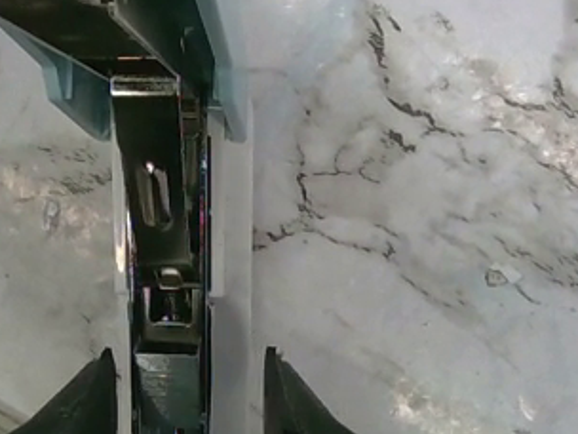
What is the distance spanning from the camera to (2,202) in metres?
0.17

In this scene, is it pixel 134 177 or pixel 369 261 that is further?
pixel 369 261

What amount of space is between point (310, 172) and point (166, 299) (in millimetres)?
44

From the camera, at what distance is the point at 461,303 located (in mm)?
171

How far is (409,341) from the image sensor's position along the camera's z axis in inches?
6.78

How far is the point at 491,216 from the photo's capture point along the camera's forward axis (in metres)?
0.17

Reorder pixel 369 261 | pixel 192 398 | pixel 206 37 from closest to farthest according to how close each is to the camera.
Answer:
pixel 206 37 < pixel 192 398 < pixel 369 261

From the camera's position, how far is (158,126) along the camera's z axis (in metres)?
0.12

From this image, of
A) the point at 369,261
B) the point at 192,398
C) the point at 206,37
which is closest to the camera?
the point at 206,37

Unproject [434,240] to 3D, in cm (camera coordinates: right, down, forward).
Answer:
(3.2, 0.5, 16.8)

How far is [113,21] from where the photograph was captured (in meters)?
0.08

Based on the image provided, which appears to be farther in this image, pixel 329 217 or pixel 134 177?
pixel 329 217

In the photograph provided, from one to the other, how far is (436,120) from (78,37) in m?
0.10

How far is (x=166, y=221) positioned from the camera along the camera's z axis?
0.432 feet

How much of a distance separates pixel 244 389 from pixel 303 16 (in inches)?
3.33

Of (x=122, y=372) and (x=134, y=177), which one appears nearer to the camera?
(x=134, y=177)

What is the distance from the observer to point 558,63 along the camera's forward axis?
0.530 feet

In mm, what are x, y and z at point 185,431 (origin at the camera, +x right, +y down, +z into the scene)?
(-21, 44, 149)

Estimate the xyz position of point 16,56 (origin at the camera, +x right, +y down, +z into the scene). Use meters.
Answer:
(-0.060, -0.035, 0.162)

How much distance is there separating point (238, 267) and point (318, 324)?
23 mm

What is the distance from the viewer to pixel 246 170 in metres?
0.16

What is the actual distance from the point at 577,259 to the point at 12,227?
4.99 inches

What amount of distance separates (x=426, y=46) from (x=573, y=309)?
0.217 feet
